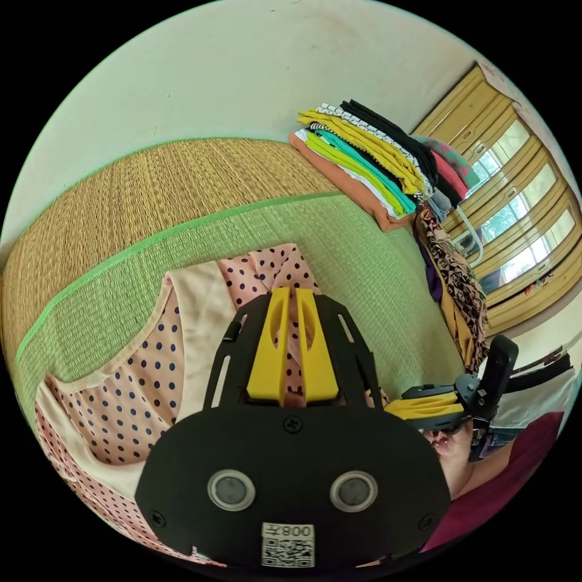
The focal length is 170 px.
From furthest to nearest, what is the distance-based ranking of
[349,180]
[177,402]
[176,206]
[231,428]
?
[349,180] > [176,206] > [177,402] > [231,428]

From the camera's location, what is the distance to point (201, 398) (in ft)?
0.601

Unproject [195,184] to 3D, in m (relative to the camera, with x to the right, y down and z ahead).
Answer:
(-0.235, -0.269, 0.319)

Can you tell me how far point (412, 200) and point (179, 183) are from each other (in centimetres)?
69.4

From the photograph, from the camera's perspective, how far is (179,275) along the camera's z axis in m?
0.215

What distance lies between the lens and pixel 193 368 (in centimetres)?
19.5

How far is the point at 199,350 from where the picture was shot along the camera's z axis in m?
0.207

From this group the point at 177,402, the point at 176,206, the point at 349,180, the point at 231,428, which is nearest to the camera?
the point at 231,428

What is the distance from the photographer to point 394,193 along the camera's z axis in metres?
0.454

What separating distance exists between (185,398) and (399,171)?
745 mm

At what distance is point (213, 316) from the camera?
23.2 cm

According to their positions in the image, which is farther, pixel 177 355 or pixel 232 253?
pixel 232 253

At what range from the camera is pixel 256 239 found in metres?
0.331

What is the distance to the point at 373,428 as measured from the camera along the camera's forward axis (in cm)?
4.5

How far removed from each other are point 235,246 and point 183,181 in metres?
0.242

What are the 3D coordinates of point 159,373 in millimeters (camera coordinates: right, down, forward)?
(-187, 108, 178)

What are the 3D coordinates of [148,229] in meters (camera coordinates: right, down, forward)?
(-0.277, -0.128, 0.241)

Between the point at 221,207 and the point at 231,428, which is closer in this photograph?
the point at 231,428

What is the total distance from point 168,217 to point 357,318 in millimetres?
454

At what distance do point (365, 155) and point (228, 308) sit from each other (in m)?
0.659

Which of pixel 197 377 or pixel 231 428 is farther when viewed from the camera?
pixel 197 377

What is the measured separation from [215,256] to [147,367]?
0.213 meters

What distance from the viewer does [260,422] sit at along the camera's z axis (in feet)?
0.158
